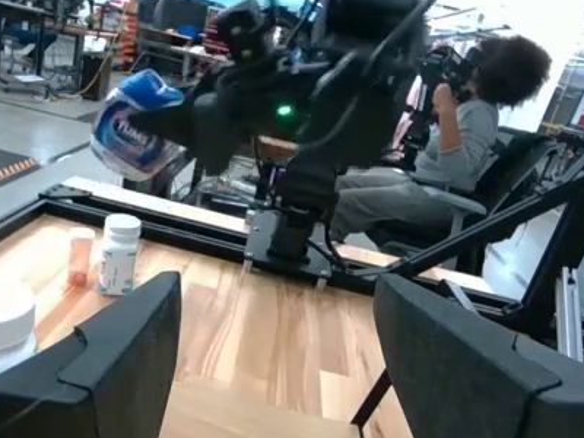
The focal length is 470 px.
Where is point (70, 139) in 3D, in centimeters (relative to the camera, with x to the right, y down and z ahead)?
(-183.6, -66.2, 374.3)

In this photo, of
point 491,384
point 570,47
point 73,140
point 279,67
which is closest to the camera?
point 491,384

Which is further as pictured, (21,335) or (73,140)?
(73,140)

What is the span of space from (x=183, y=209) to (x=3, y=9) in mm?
4723

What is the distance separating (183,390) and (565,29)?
4867 mm

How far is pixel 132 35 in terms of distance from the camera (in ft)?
15.106

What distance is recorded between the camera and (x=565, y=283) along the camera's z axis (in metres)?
0.654

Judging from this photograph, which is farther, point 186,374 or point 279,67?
point 186,374

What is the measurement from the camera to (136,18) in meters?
4.559

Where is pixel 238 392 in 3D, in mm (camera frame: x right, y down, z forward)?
(-49, 156, 425)

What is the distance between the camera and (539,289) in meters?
0.670

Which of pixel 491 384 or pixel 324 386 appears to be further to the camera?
pixel 324 386

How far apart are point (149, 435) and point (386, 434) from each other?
39.6 cm

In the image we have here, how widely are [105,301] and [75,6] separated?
192.57 inches

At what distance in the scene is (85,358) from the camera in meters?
0.063

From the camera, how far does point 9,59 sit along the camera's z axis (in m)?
4.643

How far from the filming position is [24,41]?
458.3cm

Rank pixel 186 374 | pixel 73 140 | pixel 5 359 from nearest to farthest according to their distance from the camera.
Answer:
1. pixel 5 359
2. pixel 186 374
3. pixel 73 140

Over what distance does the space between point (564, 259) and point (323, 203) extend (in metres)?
0.322

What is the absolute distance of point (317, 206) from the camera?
2.139ft

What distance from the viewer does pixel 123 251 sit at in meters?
0.497

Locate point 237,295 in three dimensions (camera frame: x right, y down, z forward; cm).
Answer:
(-6.9, 9.4, 58.1)

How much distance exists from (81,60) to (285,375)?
5.244 meters
